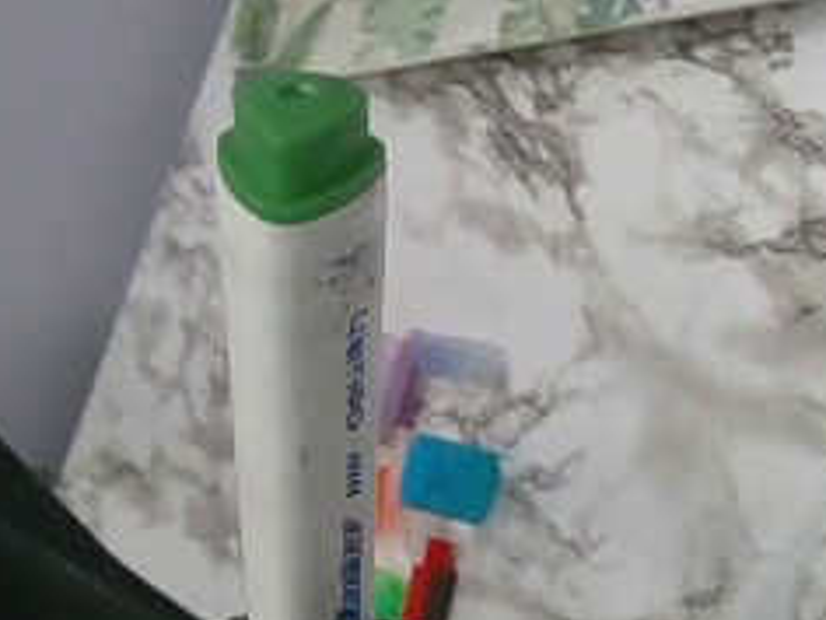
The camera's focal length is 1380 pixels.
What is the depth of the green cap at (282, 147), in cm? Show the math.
Physical size ≈ 1.2 cm
Opposite edges: (218, 147), (379, 147)
Apparent size = 379 - 218 = 161 px
Depth = focal length × physical size / apparent size = 1380 × 1.2 / 161 = 10.3 cm
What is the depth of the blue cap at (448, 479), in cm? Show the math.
Physical size ≈ 3.3 cm
Opposite edges: (404, 468), (495, 491)
Apparent size = √((495 - 404)² + (491 - 468)²) = 94 px
Depth = focal length × physical size / apparent size = 1380 × 3.3 / 94 = 48.4 cm
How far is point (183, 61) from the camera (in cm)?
78.4
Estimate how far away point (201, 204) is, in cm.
73.2
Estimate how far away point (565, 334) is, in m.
0.461
